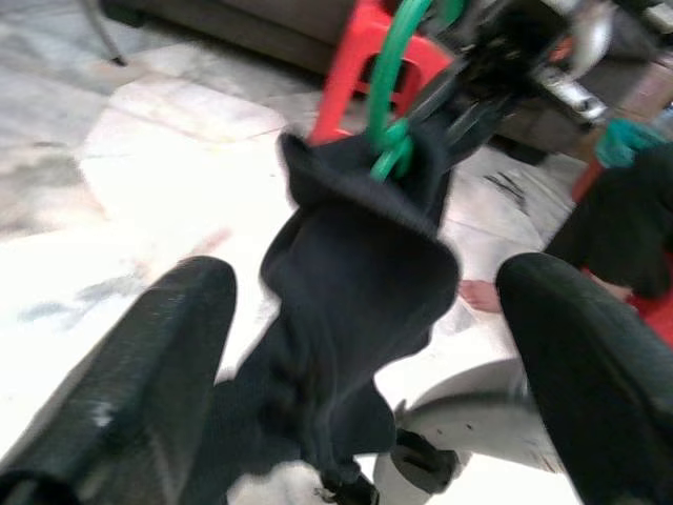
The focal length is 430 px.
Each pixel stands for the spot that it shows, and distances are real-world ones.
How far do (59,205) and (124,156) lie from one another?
0.712 feet

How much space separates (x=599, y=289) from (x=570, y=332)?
11 millimetres

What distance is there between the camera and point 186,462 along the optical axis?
2.87 inches

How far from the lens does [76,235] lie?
95.6cm

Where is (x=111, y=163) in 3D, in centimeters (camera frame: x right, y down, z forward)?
(-59.2, -23.2, 110.1)

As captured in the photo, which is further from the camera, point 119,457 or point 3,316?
point 3,316

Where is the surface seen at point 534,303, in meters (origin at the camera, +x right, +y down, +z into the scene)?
(0.040, 0.010, 0.088)

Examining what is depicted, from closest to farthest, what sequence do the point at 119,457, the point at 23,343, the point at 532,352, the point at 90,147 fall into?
the point at 119,457 → the point at 532,352 → the point at 23,343 → the point at 90,147

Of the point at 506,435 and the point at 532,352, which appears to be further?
the point at 506,435

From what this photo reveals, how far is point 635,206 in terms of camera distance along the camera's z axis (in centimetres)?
86.0

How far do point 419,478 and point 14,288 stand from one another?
2.801 ft

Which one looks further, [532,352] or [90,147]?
[90,147]

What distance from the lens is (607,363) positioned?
66 mm

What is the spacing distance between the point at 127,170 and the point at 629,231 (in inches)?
46.30

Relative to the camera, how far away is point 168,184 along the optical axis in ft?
3.630

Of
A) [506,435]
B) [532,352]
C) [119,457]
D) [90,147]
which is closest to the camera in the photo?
[119,457]

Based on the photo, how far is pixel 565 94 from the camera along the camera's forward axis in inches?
7.99

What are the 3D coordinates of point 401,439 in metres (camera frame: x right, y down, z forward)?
(0.067, 0.207, 0.477)

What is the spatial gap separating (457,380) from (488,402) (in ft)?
0.188

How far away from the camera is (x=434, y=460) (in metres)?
0.458

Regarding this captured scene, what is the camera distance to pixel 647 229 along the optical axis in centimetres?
86.0

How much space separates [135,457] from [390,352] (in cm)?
15.5

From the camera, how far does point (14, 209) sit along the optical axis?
0.955 m
